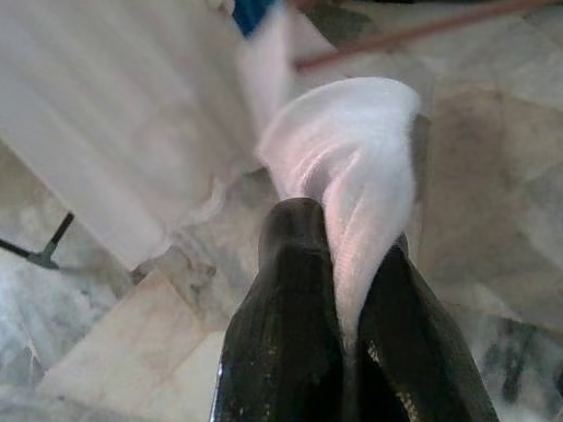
### Compare the depth of the surface at x=24, y=326 and the surface at x=534, y=118; which is closer to the camera? Answer in JSON.
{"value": "surface at x=534, y=118"}

### Compare the depth of the surface at x=378, y=210 and the surface at x=437, y=108; which is closer to the camera? Answer in JSON.
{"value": "surface at x=378, y=210"}

### Compare the depth of the surface at x=547, y=244 and the surface at x=210, y=245; which is closer to the camera? Answer in JSON.
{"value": "surface at x=547, y=244"}

### Quick one: depth of the surface at x=54, y=77? In cm, please. Answer in JSON.
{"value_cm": 60.5}

### Please estimate how far the surface at x=378, y=210 lies from the surface at x=210, y=245. In cm, please. Answer in JSON.
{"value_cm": 86.9}

### How far does the surface at x=534, y=118 sit from the surface at x=547, y=244? In cm, please. Answer in JSON.
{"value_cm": 26.6}

### What is the Euclidean distance between the surface at x=24, y=326 and the surface at x=54, y=77? In cm, please. Answer in JSON.
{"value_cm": 63.0}

